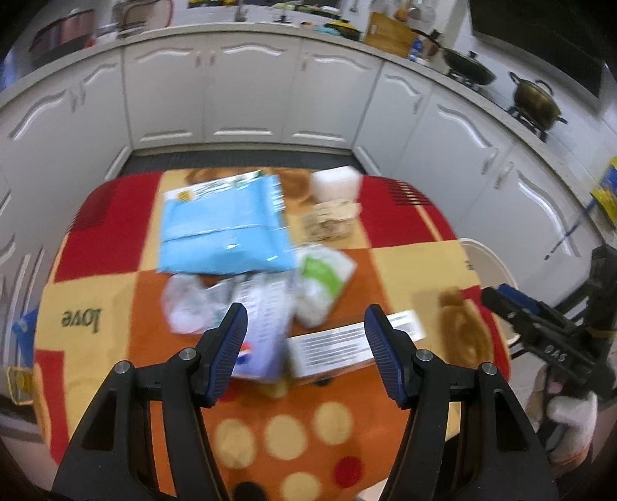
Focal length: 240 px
[INFO] white foam block pixel: column 334, row 184
[INFO] patterned tablecloth visible: yep
[INFO] pixel of the brownish crumpled wrapper: column 329, row 222
[INFO] the surface at column 390, row 94 or the surface at column 255, row 375 in front: surface at column 255, row 375
[INFO] the printed wrapper seen at column 262, row 332 depth from viewpoint (cm): 15.9
[INFO] depth at the surface at column 317, row 370 (cm): 13.4
